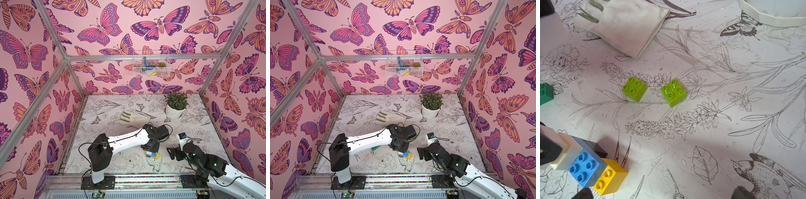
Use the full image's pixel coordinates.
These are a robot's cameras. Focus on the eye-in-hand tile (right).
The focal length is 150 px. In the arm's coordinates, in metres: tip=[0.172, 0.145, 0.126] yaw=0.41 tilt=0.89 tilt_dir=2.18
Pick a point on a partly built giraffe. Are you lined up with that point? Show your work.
Partly built giraffe: pixel (590, 165)
Where the gripper would land, going straight down: (683, 187)
Offset right in the picture ≈ -0.107 m
Offset up in the picture ≈ 0.022 m
Picture right, in the arm's axes = (cos(yaw), sin(yaw)) = (cos(0.41), sin(0.41)) = (0.917, 0.399)
Picture up, in the arm's axes = (-sin(yaw), cos(yaw)) = (-0.399, 0.917)
Move = offset right × picture right + offset up × picture up = -0.107 × (0.917, 0.399) + 0.022 × (-0.399, 0.917) = (-0.107, -0.023) m
Goal = tip + move = (0.172, 0.145) + (-0.107, -0.023) = (0.065, 0.122) m
Length of the move = √((-0.107)² + (-0.023)²) = 0.109 m
Lined up (within 0.02 m)? 0.109 ≥ 0.02, so no
